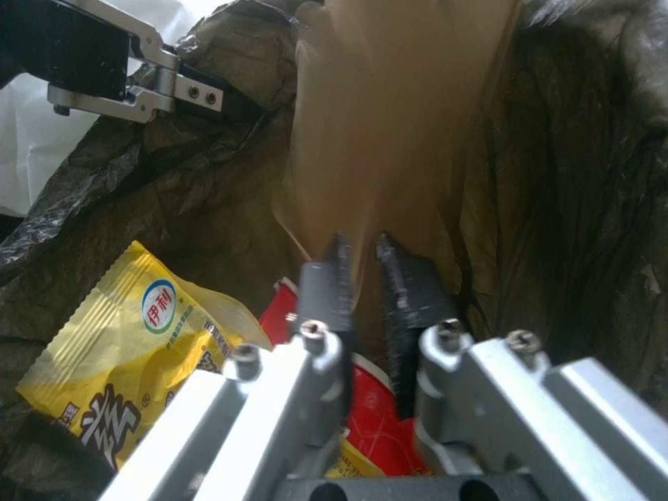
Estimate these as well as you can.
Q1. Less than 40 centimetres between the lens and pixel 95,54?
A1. Yes

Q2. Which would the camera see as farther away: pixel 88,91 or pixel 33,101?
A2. pixel 33,101

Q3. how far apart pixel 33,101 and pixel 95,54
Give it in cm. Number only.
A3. 14.3

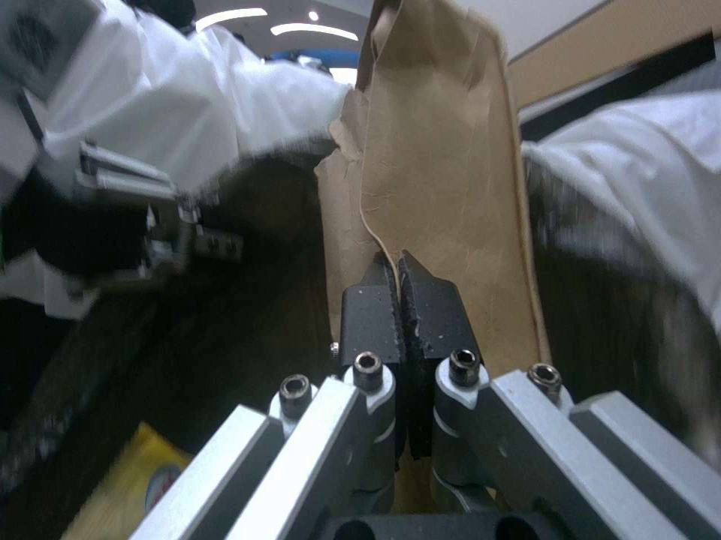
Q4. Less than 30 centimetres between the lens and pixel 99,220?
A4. Yes

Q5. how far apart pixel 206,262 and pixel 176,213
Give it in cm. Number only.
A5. 2.7

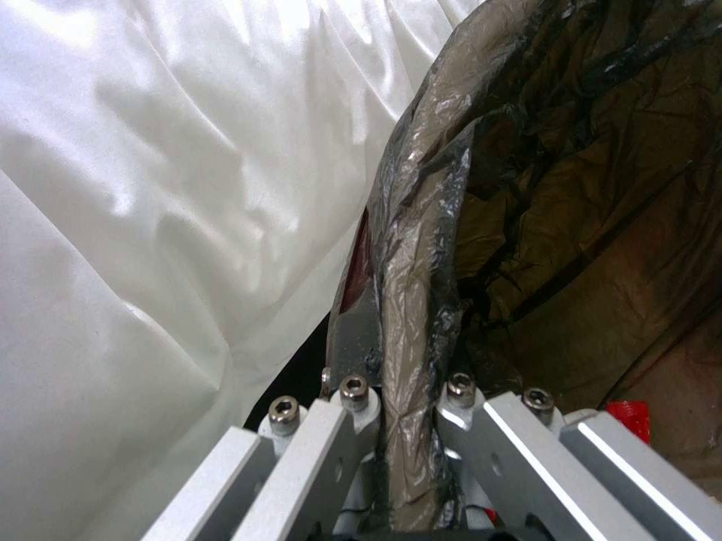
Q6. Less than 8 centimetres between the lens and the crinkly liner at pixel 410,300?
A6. No

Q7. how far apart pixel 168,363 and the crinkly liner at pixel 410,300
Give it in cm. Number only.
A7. 12.6

